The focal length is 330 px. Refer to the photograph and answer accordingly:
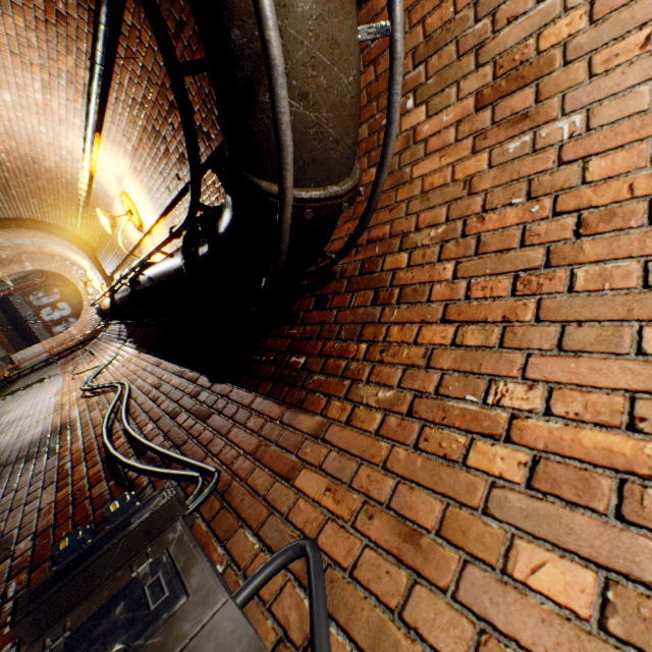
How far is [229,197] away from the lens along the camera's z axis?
4.03ft

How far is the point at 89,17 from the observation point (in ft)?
10.6

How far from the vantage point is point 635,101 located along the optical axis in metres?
0.96

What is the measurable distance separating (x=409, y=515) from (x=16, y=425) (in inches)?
223

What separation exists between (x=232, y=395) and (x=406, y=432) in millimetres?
1235

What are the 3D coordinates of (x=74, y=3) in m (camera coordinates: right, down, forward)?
(-2.41, -3.10, 3.13)

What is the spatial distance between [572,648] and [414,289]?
1.09 m

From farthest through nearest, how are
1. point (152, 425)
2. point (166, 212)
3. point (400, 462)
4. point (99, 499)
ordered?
point (166, 212), point (152, 425), point (99, 499), point (400, 462)

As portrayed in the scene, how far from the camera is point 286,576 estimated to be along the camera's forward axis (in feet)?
2.98

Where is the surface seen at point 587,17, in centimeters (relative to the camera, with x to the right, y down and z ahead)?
(86, -102, 108)

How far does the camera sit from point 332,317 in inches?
68.1

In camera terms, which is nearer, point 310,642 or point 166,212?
point 310,642

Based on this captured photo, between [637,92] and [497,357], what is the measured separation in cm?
88

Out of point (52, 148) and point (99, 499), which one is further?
point (52, 148)

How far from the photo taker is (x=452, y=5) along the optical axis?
4.68ft

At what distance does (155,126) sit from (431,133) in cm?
364

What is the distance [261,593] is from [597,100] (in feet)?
5.89

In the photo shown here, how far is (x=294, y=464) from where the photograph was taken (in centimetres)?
124

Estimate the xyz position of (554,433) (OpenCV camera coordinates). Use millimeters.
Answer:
(547, 257, 779)

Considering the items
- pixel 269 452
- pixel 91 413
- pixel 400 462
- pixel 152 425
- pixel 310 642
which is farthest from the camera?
pixel 91 413

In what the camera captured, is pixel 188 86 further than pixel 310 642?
Yes

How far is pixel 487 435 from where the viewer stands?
0.88 meters

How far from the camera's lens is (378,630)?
71 centimetres
